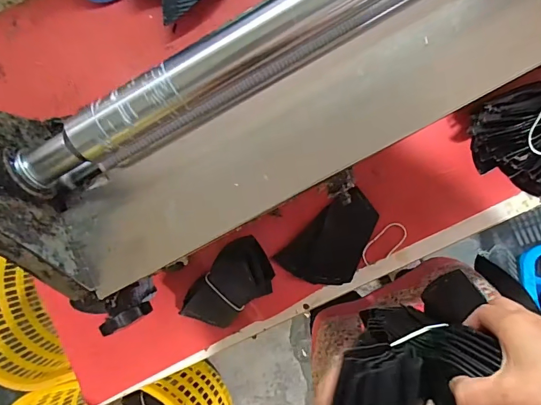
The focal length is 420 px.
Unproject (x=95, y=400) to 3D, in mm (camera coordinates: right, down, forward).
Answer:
(-234, 267, 582)

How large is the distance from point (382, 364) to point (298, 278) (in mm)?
254

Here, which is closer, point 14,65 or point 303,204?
point 303,204

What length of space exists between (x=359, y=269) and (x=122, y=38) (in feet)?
1.482

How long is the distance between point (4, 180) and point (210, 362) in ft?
3.416

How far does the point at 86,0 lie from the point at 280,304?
19.30 inches

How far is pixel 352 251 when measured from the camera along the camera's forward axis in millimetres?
524

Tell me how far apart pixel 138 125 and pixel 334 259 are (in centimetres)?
29.2

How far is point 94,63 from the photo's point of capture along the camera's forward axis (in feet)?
1.985

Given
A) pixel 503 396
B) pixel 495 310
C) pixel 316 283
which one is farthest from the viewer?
pixel 316 283

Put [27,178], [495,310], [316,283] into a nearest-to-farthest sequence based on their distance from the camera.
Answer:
[495,310]
[27,178]
[316,283]

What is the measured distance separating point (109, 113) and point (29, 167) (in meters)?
0.085

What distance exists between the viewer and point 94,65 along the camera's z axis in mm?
604

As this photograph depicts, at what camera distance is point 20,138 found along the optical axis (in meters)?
0.400

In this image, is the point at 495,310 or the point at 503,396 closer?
the point at 503,396

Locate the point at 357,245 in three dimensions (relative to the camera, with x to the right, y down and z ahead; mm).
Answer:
(110, 54, 524)

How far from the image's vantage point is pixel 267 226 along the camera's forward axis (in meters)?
0.527

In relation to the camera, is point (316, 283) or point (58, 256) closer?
point (58, 256)

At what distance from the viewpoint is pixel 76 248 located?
388 mm

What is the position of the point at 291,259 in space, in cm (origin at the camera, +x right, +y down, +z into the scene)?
(2.8, 7.2, 52.9)

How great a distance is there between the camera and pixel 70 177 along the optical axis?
419mm

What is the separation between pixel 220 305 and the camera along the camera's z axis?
1.758ft

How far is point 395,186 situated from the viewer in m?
0.515
